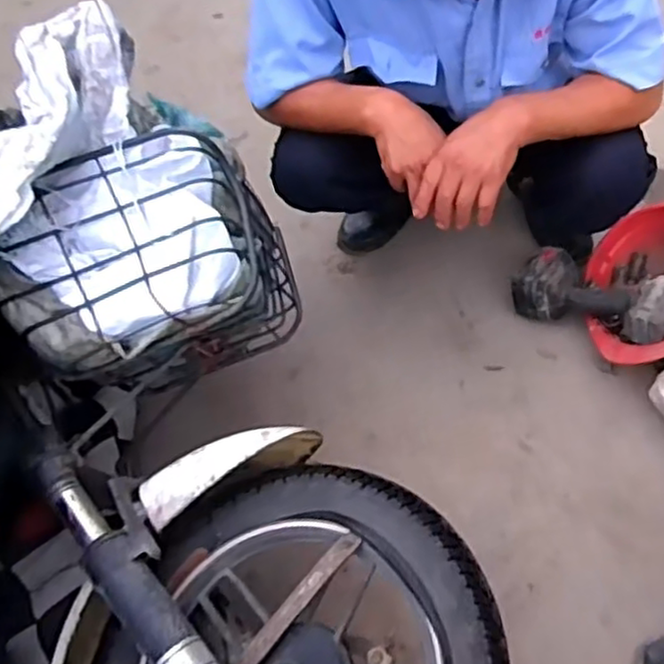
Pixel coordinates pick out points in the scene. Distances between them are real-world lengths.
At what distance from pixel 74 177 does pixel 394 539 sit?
463 millimetres

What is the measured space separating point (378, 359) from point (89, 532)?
1.678 feet

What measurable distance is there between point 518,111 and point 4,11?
65.25 inches

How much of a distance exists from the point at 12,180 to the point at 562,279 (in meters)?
0.70

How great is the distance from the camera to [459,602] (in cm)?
59.7

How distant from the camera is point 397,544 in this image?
633 millimetres

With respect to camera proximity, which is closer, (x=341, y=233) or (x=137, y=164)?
(x=137, y=164)

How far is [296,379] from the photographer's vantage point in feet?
3.50

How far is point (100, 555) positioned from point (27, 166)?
1.096ft

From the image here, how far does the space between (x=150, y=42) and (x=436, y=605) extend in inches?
63.22

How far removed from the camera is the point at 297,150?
0.92m

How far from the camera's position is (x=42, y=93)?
2.344ft

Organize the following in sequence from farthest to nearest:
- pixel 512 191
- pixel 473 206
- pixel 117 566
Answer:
pixel 512 191, pixel 473 206, pixel 117 566

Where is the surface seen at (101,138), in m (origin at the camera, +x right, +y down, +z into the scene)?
(-0.229, -0.205, 0.756)

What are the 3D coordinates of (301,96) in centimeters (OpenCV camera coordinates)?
(-3.2, -29.4, 85.1)

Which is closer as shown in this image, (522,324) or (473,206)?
(473,206)

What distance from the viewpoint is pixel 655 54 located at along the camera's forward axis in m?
0.75

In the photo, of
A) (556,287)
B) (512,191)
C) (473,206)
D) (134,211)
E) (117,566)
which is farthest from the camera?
(512,191)

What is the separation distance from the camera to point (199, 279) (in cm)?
70.3

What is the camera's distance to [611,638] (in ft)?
2.56

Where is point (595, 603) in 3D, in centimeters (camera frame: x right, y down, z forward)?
(31.6, 31.8, 80.3)

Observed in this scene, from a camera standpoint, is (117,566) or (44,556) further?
(44,556)

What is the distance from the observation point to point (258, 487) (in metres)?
0.70
